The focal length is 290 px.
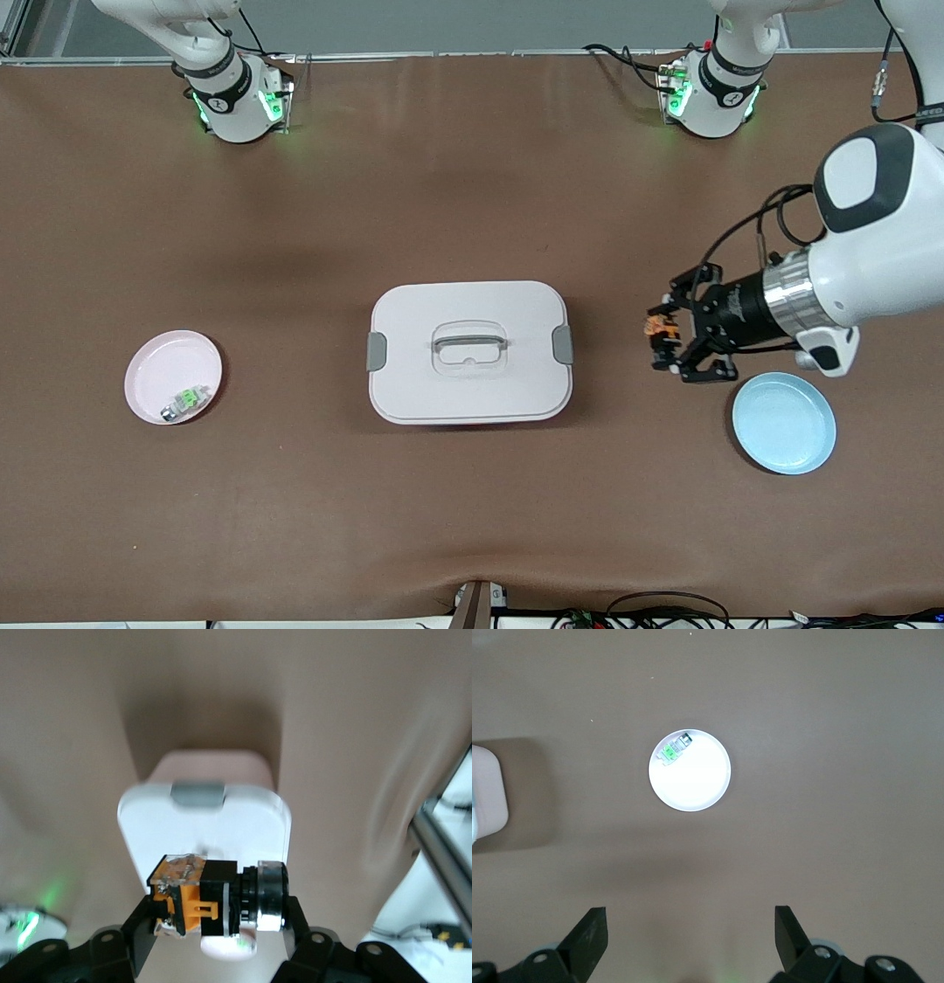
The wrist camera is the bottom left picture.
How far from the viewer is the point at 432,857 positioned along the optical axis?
18.76 inches

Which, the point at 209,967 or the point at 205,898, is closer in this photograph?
the point at 205,898

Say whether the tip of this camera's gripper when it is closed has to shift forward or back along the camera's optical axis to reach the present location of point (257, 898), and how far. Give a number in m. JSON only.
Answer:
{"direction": "back", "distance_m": 0.031}

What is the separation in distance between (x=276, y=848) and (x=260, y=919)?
0.275 m

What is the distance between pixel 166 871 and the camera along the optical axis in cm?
14.0

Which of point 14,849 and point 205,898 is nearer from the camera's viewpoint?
point 205,898

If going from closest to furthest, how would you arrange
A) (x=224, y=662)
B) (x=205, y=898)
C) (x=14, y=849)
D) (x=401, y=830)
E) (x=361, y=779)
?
(x=205, y=898)
(x=224, y=662)
(x=361, y=779)
(x=401, y=830)
(x=14, y=849)

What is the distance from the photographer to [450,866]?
0.438m

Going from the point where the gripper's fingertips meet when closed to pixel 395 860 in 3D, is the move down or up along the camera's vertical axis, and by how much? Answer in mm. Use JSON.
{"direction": "down", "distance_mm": 53}

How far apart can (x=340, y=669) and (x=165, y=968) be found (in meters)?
1.192

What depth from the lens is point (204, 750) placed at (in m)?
0.483

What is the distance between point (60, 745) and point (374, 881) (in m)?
0.733

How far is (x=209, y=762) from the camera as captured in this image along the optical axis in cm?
43.7

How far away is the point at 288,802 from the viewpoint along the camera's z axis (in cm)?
54.8

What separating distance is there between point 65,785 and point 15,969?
540 mm

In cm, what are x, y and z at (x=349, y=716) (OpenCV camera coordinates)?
(16.9, -14.2, 43.4)

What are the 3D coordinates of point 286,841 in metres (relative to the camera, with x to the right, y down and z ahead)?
(0.068, 0.045, 0.402)

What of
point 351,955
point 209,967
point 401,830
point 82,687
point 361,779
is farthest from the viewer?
point 209,967

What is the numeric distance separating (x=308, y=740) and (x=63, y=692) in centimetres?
38.9

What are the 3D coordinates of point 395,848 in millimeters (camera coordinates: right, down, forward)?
(340, 87, 617)

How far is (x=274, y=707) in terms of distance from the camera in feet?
1.417

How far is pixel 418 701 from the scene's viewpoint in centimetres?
41.5

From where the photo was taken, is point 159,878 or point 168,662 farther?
point 168,662

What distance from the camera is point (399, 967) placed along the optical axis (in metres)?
0.094

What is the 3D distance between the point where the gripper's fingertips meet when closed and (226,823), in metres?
0.217

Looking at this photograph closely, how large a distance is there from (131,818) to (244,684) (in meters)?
0.248

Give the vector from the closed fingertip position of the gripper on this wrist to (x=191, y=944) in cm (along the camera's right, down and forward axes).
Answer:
(-15.1, 40.3, 81.5)
